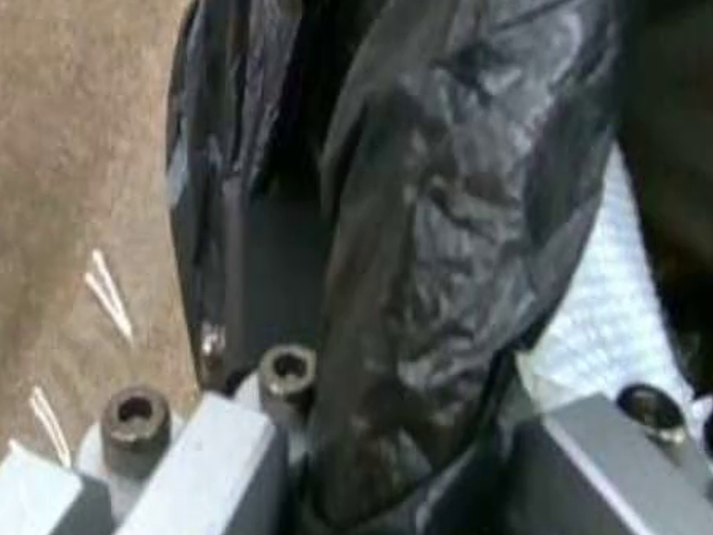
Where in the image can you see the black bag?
[486,88]

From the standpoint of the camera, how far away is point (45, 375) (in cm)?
45.2

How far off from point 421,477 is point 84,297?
1.392 ft

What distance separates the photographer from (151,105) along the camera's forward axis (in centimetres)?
53.0

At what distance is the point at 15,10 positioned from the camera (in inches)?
19.91

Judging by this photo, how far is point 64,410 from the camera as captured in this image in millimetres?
451

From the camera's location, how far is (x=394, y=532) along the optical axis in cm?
8.9

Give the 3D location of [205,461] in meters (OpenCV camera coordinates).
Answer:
(-0.017, 0.016, 0.084)

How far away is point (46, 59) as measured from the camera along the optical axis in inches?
19.93

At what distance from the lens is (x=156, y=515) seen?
0.254ft

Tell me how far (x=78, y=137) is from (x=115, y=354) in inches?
4.55

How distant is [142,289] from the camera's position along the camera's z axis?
49.0 centimetres

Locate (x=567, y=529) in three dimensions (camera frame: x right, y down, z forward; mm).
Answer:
(22, 21, 89)
